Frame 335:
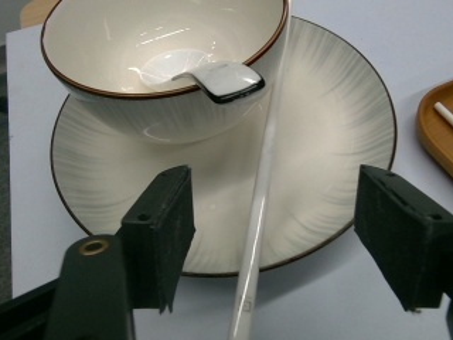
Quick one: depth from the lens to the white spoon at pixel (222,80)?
9.5 cm
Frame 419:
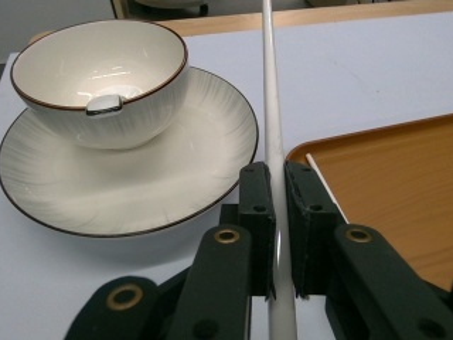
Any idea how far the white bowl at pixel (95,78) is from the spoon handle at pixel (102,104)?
11.3 cm
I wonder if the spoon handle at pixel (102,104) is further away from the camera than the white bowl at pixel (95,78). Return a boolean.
false
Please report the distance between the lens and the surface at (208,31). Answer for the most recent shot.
41.2 cm
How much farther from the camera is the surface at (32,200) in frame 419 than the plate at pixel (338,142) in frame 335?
2.9 cm
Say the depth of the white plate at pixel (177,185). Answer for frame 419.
22.6 cm
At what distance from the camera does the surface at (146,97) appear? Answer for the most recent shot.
18.6 cm
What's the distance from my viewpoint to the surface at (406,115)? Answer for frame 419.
28.9 cm
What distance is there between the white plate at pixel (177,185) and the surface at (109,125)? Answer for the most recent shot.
6.3 cm
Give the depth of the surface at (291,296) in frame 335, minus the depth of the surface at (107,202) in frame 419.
-7.6 cm
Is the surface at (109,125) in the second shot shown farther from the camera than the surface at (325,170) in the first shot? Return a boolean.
true
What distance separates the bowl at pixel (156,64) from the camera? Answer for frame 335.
18.4 cm
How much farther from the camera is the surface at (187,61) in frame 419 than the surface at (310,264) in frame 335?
6.6 cm
